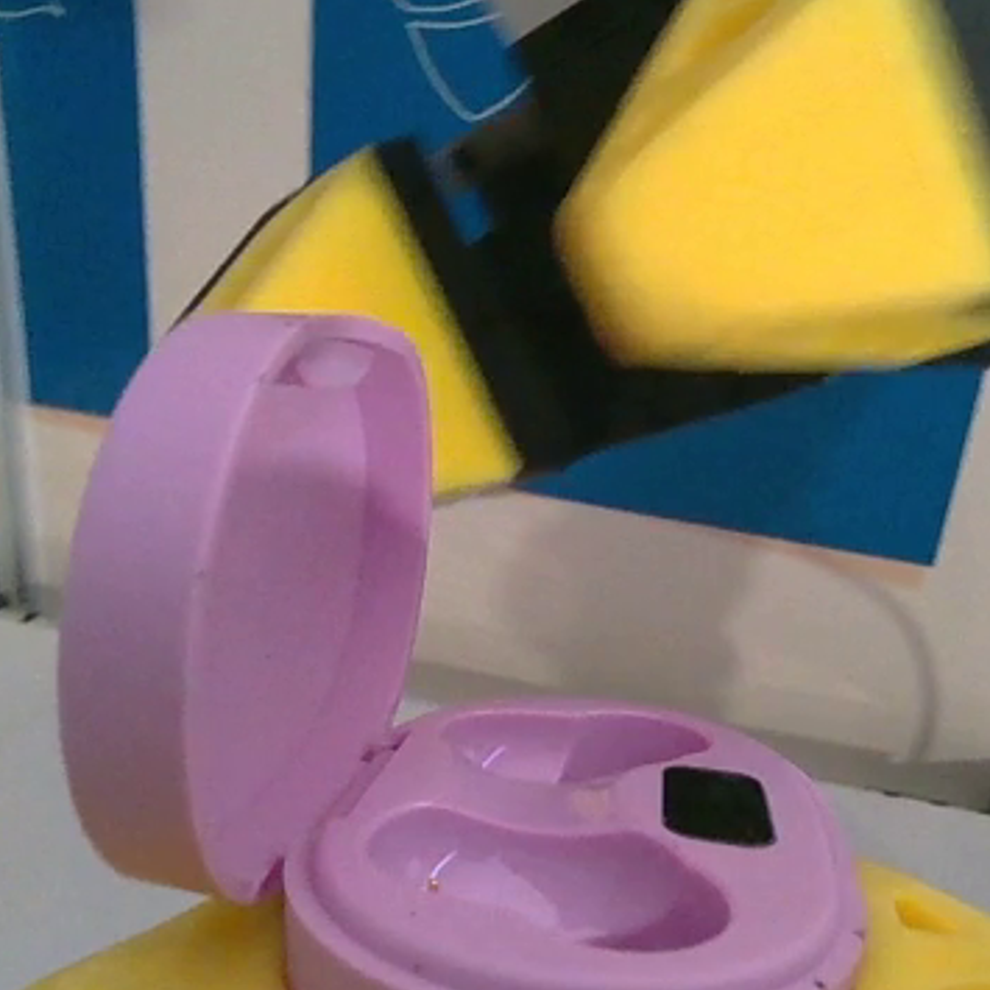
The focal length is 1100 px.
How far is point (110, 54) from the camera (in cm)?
66.6
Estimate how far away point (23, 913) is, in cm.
51.8
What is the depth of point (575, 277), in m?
0.189
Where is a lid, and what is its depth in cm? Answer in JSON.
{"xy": [297, 631], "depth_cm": 8.7}
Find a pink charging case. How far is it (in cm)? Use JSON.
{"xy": [575, 916], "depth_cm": 7.2}
